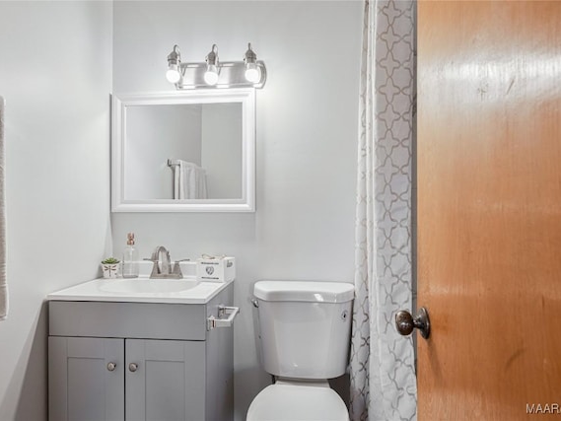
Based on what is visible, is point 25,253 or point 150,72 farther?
point 150,72

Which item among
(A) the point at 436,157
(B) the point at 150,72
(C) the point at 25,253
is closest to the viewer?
(A) the point at 436,157

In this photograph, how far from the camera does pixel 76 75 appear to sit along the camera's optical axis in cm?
170

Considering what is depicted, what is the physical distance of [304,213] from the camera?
6.38 feet

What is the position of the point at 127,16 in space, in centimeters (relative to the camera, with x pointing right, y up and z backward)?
(-80, 101, -202)

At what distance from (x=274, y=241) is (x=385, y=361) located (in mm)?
787

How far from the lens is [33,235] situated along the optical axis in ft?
4.66

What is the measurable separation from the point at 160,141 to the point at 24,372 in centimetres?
116

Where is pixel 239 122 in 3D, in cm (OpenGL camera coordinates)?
(-21, 44, -195)

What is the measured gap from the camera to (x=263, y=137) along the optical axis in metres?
1.97

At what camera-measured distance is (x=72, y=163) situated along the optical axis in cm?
167

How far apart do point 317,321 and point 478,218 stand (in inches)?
49.2

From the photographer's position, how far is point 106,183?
1967 millimetres

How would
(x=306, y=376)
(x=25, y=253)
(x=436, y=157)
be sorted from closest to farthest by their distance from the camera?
(x=436, y=157) → (x=25, y=253) → (x=306, y=376)

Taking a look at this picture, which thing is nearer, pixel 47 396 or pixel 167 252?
pixel 47 396

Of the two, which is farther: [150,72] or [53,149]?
[150,72]

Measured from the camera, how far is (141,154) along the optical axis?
2.00m

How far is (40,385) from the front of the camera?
4.79 feet

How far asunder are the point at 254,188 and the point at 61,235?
2.85ft

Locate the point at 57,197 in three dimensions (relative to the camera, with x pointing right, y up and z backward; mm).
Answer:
(-902, 52, -1563)

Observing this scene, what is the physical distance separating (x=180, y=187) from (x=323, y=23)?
1.09m

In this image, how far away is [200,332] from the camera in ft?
4.75

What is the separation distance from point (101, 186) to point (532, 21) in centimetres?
189
